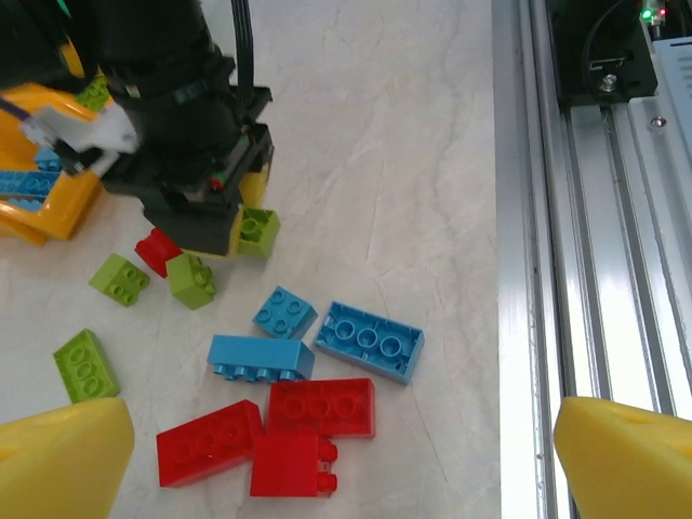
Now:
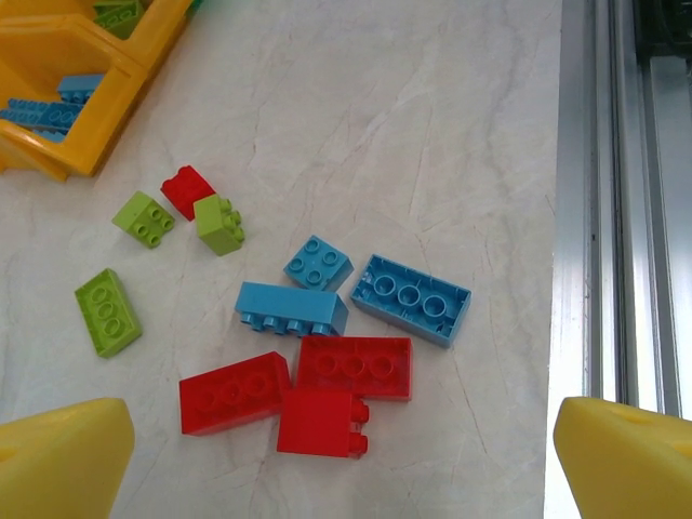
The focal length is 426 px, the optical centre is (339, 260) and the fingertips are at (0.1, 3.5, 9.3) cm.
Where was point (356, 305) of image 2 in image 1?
[320, 350]
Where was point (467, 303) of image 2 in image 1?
[421, 341]
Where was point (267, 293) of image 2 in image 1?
[237, 344]
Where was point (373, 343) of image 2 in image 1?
[337, 385]
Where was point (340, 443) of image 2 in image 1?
[309, 483]
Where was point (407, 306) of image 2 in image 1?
[366, 348]
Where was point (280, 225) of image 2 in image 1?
[248, 278]
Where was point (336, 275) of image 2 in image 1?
[301, 322]
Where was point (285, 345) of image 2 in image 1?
[257, 392]
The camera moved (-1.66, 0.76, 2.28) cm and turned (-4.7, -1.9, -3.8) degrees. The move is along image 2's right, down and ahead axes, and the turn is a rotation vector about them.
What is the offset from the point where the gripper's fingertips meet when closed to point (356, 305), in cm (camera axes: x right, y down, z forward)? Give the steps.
Same point in image 1: (320, 350)
Lens distortion: small
Without the rotation = (320, 350) rotated by (4.7, 1.9, 3.8) degrees = (330, 313)
Shift in x = 330 - 356 = -26 px
Pixels from centre = 330 - 339 = -9 px
Depth = (focal length × move right - pixels from centre × move ahead) / shift = (426 × (-1.66) - (-9) × 2.28) / (-26) = (-707.16 - (-20.52)) / (-26) = -686.64 / (-26) = 26.4 cm
Right of the camera = (x - centre x) × depth / focal length = (356 - 339) × 26.4 / 426 = 1.1 cm
Down from the camera = (y - centre y) × depth / focal length = (305 - 260) × 26.4 / 426 = 2.8 cm
From the fingertips = (right, down, depth) - fingertips = (1.1, 2.8, 26.4) - (0.1, 3.5, 9.3) = (1.0, -0.7, 17.1) cm
Between the fingers? no
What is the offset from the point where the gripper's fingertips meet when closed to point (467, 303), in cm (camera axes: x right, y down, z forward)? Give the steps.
Same point in image 1: (421, 341)
Lens distortion: small
Without the rotation = (421, 341) rotated by (4.7, 1.9, 3.8) degrees = (430, 311)
Shift in x = 430 - 467 = -37 px
Pixels from centre = 430 - 339 = 91 px
Depth = (focal length × move right - pixels from centre × move ahead) / shift = (426 × (-1.66) - 91 × 2.28) / (-37) = (-707.16 - 207.48) / (-37) = -914.64 / (-37) = 24.7 cm
Right of the camera = (x - centre x) × depth / focal length = (467 - 339) × 24.7 / 426 = 7.4 cm
Down from the camera = (y - centre y) × depth / focal length = (303 - 260) × 24.7 / 426 = 2.5 cm
From the fingertips = (right, down, depth) - fingertips = (7.4, 2.5, 24.7) - (0.1, 3.5, 9.3) = (7.3, -1.0, 15.4) cm
Between the fingers? no
